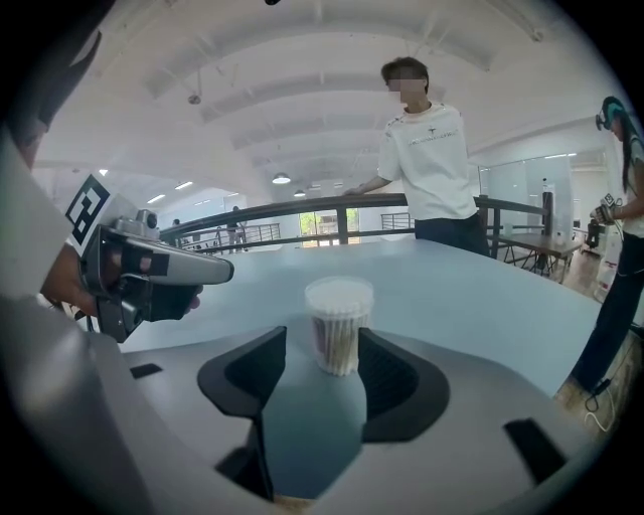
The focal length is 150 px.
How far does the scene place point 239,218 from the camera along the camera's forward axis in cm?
90.8

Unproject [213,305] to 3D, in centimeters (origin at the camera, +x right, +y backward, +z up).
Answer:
(-24.2, -28.9, -11.3)

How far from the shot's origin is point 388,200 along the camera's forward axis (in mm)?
853

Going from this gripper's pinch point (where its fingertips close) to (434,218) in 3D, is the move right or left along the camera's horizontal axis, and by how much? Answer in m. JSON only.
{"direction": "right", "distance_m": 0.609}

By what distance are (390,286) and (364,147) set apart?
18.481ft

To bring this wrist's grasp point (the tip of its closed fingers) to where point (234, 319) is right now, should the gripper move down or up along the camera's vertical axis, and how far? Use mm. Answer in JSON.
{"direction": "down", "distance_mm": 64}

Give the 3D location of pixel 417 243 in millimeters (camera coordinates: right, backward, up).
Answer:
(458, -661, 52)

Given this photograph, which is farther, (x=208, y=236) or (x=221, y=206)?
(x=221, y=206)

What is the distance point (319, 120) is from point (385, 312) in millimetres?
4727

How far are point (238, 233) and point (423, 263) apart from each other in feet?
16.587

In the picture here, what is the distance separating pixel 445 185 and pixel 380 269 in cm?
65.4

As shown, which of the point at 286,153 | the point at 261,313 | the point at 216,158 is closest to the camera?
the point at 261,313

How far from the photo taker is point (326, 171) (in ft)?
17.715

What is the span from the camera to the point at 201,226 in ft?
3.031

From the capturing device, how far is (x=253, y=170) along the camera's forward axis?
489.6cm

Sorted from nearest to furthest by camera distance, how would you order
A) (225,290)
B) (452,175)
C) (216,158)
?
(225,290)
(452,175)
(216,158)

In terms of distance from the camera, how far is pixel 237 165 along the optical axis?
4174 mm

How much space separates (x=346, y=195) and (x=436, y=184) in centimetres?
50.2

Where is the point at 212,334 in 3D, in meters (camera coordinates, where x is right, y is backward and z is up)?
(-0.176, -0.198, -0.129)

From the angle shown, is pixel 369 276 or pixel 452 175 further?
pixel 452 175

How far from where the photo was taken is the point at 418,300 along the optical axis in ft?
0.792

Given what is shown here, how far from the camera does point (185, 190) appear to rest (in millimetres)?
4181

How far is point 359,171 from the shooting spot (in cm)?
551.8

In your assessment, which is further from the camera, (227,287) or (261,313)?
(227,287)

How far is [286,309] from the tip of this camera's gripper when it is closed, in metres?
0.178

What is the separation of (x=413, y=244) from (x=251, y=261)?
29.90 inches

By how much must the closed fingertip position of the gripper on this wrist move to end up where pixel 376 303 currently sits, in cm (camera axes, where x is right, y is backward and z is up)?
(10.6, -15.0, -3.4)
